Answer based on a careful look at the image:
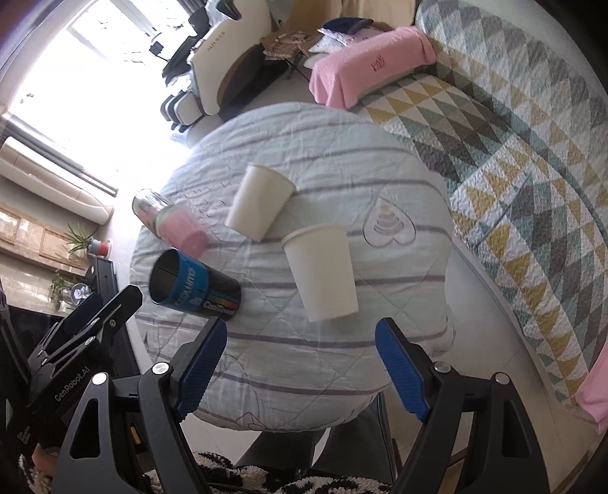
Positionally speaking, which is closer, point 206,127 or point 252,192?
point 252,192

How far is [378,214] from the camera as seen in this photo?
274 mm

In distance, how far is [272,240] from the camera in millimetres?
313

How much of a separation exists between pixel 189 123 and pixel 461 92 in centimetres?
172.9

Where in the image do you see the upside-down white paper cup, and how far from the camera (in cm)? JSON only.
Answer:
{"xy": [321, 272], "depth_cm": 22.3}

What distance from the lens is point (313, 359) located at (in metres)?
0.255

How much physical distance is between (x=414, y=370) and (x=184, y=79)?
2120 mm

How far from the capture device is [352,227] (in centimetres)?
28.1

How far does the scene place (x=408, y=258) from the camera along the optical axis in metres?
0.248

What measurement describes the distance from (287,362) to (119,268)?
6.824ft

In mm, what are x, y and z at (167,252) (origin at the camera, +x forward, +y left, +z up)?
(240, 153, 9)

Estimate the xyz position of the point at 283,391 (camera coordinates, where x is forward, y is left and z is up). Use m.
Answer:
(0.255, 0.020, -0.161)

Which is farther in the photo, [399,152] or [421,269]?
[399,152]

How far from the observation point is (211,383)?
28.7 cm

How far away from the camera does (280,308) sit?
0.936 ft

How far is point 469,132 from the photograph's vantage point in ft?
1.943

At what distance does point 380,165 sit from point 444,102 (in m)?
0.778

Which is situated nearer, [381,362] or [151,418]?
[151,418]
